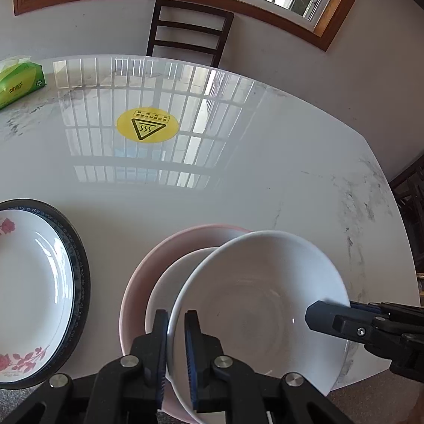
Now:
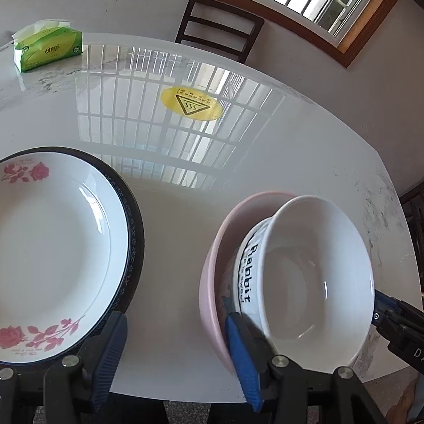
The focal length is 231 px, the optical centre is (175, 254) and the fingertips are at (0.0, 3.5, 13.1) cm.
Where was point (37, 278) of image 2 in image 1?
[16, 316]
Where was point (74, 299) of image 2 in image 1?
[42, 332]
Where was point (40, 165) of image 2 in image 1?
[7, 221]
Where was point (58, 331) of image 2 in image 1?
[33, 357]
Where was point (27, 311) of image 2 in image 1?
[11, 342]
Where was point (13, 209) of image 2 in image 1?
out of view
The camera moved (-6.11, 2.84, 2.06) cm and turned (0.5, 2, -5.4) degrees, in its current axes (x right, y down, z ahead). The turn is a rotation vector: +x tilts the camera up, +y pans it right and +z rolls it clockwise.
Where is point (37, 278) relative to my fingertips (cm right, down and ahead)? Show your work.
In image 1: (16, 316)
Lens distortion: too large to triangulate
Estimated depth ≈ 15.6 cm
Right of the camera ≈ -10.7 cm
Down from the camera ≈ 1.9 cm
Offset = (right, down, depth) − fingertips = (-10.7, 1.9, 15.6) − (0.0, 3.5, 13.1) = (-10.7, -1.6, 2.5) cm
If I closed now, would that point be between the fingertips? no
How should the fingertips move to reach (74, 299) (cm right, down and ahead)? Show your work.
In image 1: (42, 332)
Lens distortion: too large to triangulate
Estimated depth ≈ 15.5 cm
Right of the camera ≈ -7.3 cm
Down from the camera ≈ 3.3 cm
Offset = (right, down, depth) − fingertips = (-7.3, 3.3, 15.5) − (0.0, 3.5, 13.1) = (-7.3, -0.2, 2.4) cm
If I closed now, would that point be between the fingertips? no
